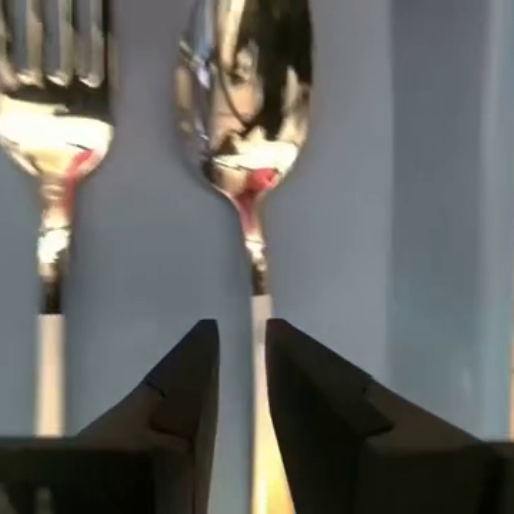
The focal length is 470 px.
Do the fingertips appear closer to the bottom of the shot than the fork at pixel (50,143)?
Yes
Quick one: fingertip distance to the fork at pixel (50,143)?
About 6.3cm
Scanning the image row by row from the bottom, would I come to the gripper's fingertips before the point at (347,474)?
No
